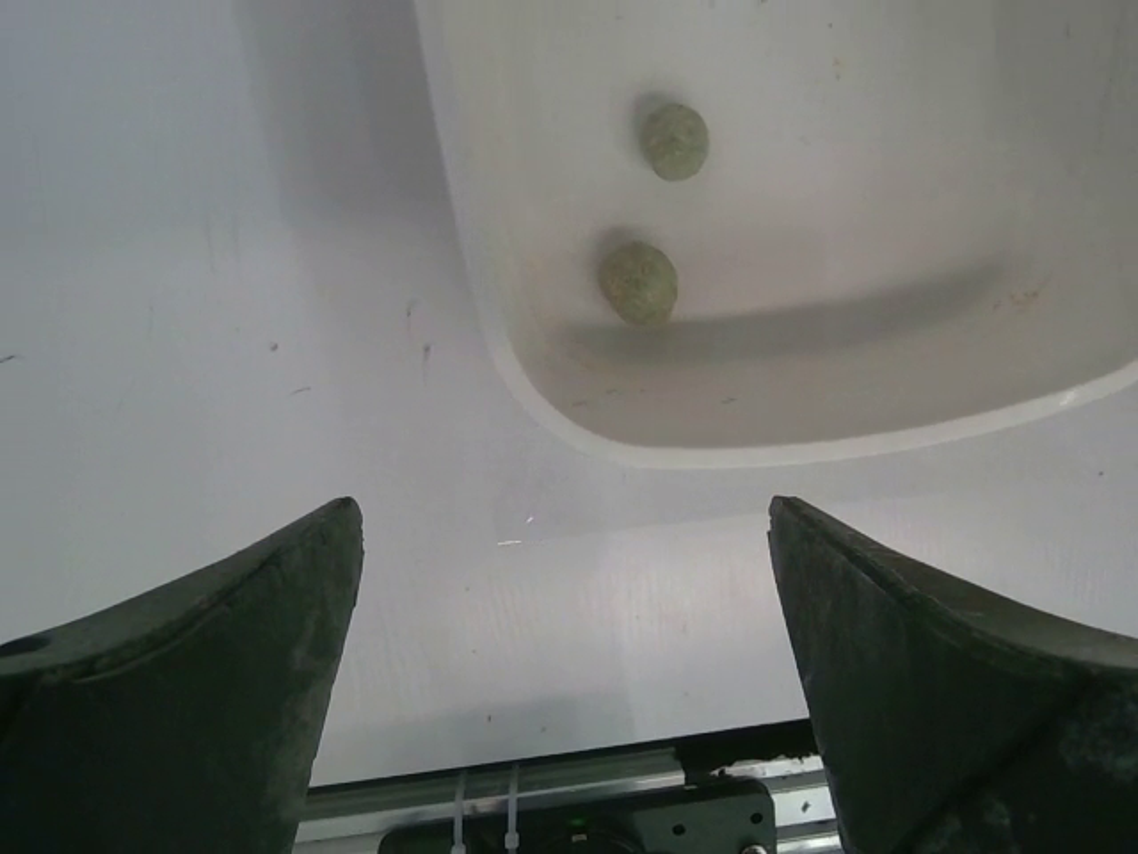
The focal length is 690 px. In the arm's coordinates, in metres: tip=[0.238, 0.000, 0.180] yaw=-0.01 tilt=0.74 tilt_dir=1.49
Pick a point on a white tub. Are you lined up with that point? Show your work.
White tub: at (902, 235)
Going straight down, the gripper lands at: (550, 447)
Error right in the picture ~ 0.163 m
Error up in the picture ~ 0.082 m
Picture right, in the arm's axes = (cos(yaw), sin(yaw)) = (cos(-0.01), sin(-0.01)) = (1.000, -0.010)
Picture up, in the arm's axes = (-sin(yaw), cos(yaw)) = (0.010, 1.000)
Move = error right * picture right + error up * picture up = 0.163 * (1.000, -0.010) + 0.082 * (0.010, 1.000) = (0.164, 0.080) m
Goal = tip + move = (0.238, 0.000) + (0.164, 0.080) = (0.402, 0.080) m
Length of the move = sqrt(0.164**2 + 0.080**2) = 0.182 m
Lined up (within 0.02 m)? 0.182 >= 0.02, so no
